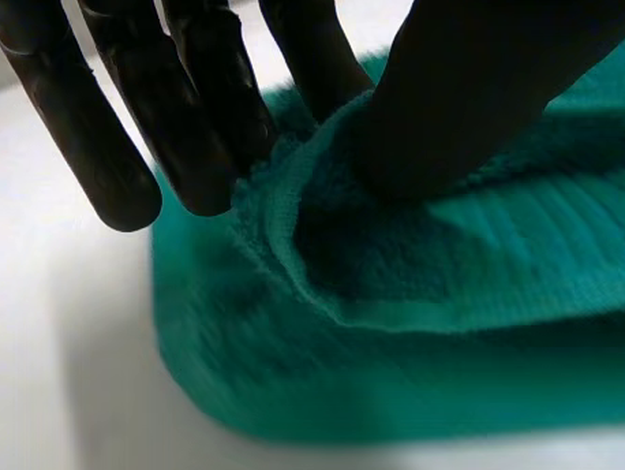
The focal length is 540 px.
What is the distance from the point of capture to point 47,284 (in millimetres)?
201

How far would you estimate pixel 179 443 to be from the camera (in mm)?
131

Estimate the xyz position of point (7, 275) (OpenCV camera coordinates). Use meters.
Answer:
(-0.126, 0.017, 0.212)

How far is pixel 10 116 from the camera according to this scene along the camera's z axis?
42.7 centimetres

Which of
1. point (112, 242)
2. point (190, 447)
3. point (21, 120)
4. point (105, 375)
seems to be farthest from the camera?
point (21, 120)

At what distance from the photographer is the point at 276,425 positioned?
130 millimetres

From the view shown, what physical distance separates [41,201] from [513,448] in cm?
24.4

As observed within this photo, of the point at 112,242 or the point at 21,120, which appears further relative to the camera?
the point at 21,120

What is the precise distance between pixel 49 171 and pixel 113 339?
173mm

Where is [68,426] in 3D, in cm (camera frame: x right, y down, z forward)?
(-6.6, 5.2, 14.2)

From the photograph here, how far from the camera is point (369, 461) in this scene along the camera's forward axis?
118 mm

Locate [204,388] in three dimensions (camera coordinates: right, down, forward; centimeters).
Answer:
(-2.9, 4.1, 14.2)

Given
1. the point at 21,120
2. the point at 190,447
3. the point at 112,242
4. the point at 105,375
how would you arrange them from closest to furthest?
the point at 190,447, the point at 105,375, the point at 112,242, the point at 21,120

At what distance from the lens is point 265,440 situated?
127mm

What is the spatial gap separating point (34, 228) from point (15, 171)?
0.093m

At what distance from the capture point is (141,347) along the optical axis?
162 mm

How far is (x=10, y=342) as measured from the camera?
176 millimetres

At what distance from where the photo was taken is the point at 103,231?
8.87 inches

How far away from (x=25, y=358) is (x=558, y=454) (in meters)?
0.153

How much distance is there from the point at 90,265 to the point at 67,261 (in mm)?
13

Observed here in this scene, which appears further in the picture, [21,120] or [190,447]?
[21,120]

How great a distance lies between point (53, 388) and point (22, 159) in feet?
0.736
